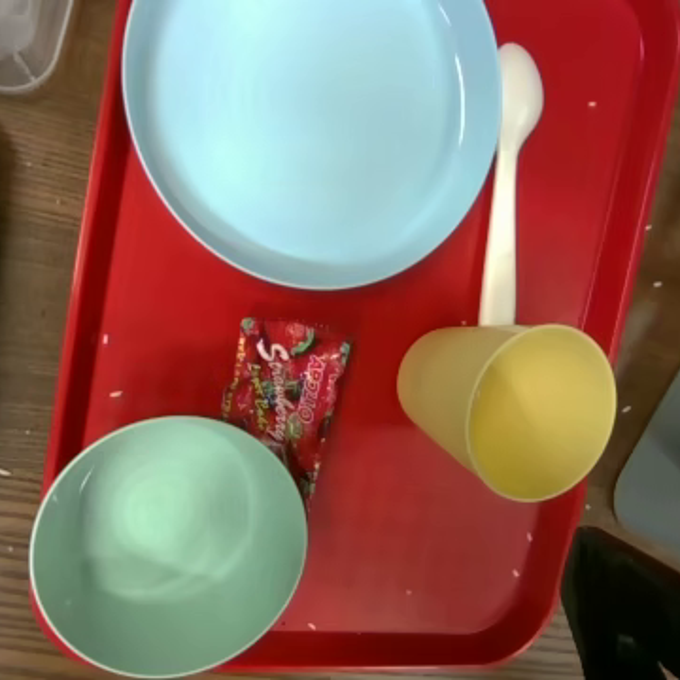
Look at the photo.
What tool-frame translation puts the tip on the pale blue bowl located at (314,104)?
right: 2.1 centimetres / up: 4.4 centimetres / forward: 25.0 centimetres

